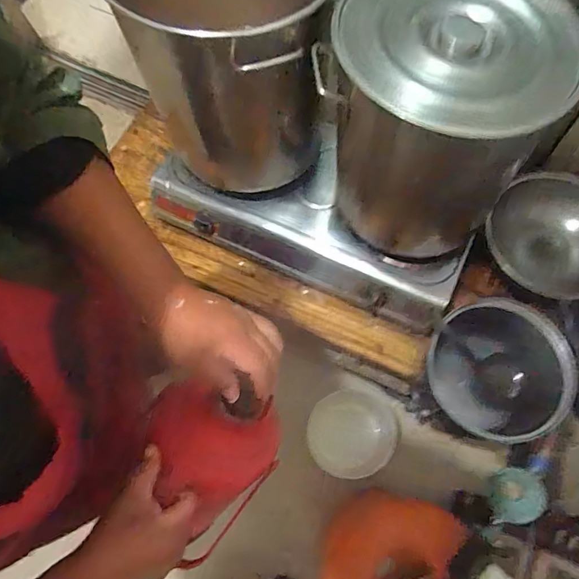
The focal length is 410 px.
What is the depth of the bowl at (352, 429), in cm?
120.3
